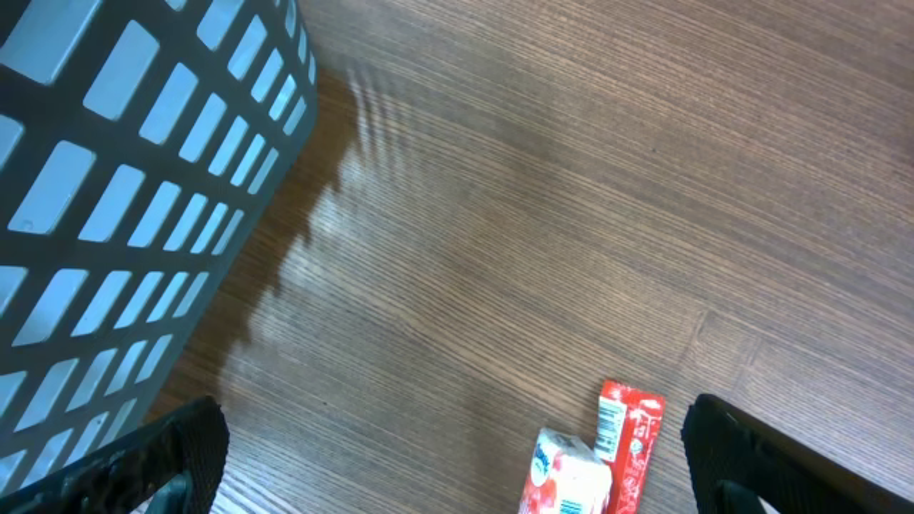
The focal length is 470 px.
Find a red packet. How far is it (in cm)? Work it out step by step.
Pixel: (630, 406)
Edges: (596, 444), (649, 455)
Apparent span = sqrt((649 - 596)**2 + (455 - 444)**2) = 54 px
Physical span ~ 3.1 cm
Depth = focal length * physical span / apparent span = 470 * 3.1 / 54 = 27.0 cm
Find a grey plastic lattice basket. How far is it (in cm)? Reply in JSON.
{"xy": [160, 97], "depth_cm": 14.2}
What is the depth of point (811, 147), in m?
0.293
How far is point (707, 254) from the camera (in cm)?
28.6
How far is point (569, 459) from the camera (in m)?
0.224
